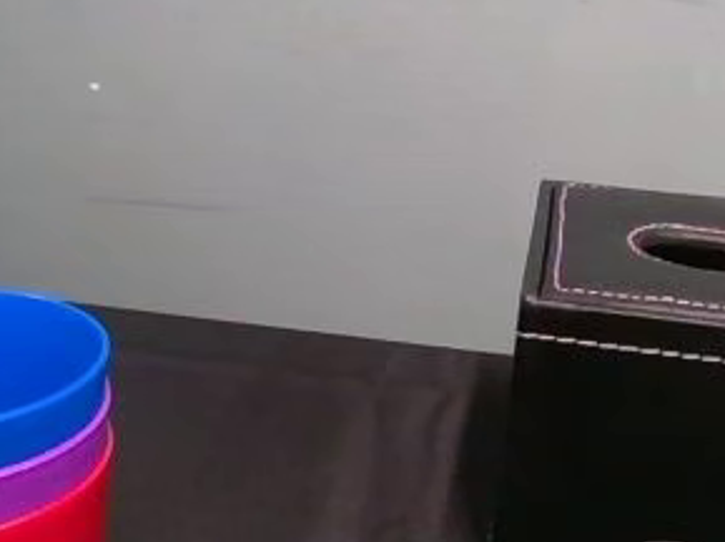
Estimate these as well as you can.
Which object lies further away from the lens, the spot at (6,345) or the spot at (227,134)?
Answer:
The spot at (227,134).
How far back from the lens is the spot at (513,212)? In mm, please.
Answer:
About 735 millimeters.
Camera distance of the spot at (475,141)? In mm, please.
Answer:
About 721 millimeters.
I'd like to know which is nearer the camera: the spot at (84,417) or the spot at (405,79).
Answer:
Should be the spot at (84,417).
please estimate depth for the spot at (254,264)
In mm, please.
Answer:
The spot at (254,264) sits about 780 millimeters away.
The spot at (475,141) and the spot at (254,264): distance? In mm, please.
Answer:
It's about 198 millimeters.
